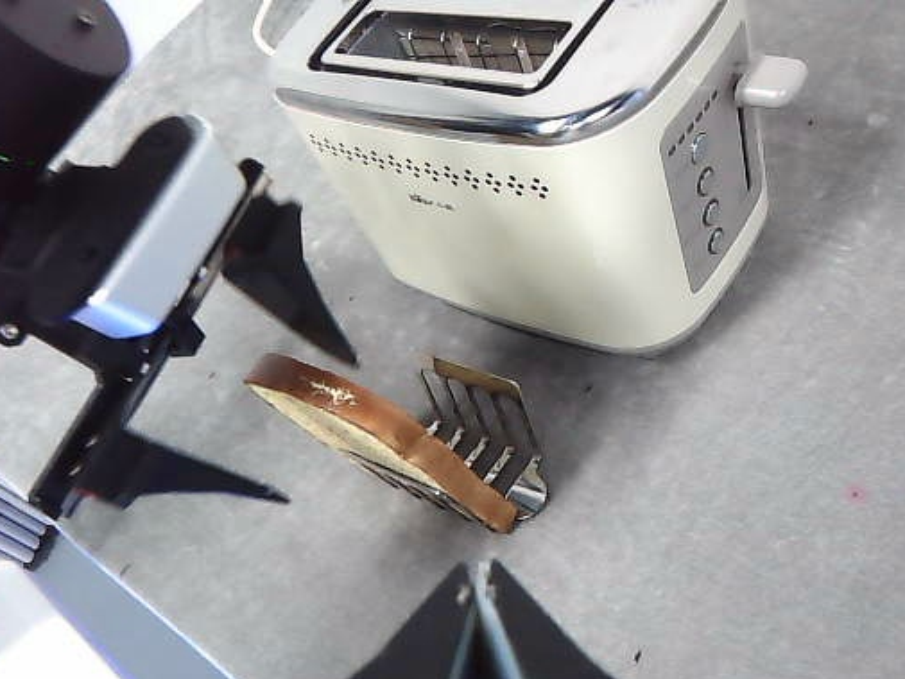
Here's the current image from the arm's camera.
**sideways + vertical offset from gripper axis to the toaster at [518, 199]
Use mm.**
Move 19 mm right and 34 mm up.

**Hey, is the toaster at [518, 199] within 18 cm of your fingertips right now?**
no

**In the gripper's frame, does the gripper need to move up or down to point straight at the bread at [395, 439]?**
Go down.

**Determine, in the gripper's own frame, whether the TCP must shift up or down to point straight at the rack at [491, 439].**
Go down.

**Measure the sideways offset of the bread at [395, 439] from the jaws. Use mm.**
That's 37 mm left.

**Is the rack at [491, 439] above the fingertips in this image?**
Yes.

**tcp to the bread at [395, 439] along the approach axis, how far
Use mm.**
Something like 220 mm.

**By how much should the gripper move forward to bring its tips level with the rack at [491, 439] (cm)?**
Estimated 34.3 cm.

